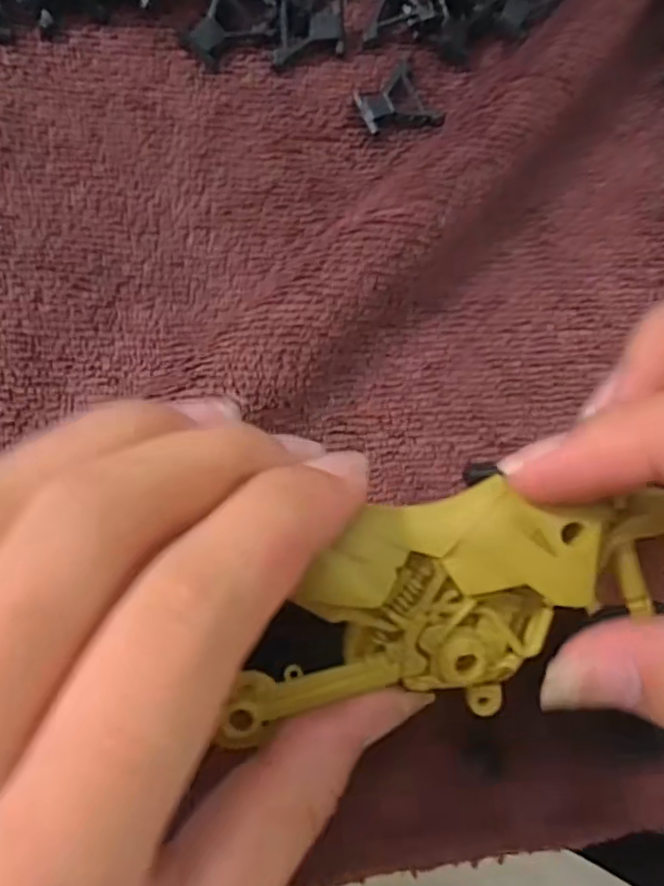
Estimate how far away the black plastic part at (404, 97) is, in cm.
17.9
